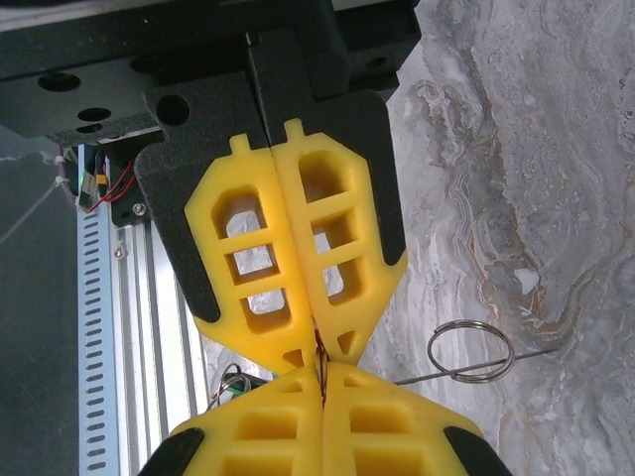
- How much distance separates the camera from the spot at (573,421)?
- ~28.4 cm
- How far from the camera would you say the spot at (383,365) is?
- ~32.3 cm
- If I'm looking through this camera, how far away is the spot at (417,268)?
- ~34.3 cm
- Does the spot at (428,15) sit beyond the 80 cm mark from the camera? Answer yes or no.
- no
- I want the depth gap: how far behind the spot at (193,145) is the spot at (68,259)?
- ~34.4 cm
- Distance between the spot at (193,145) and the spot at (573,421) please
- ~33.6 cm
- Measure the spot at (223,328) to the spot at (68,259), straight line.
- ~41.9 cm
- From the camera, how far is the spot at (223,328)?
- ~8.5 cm
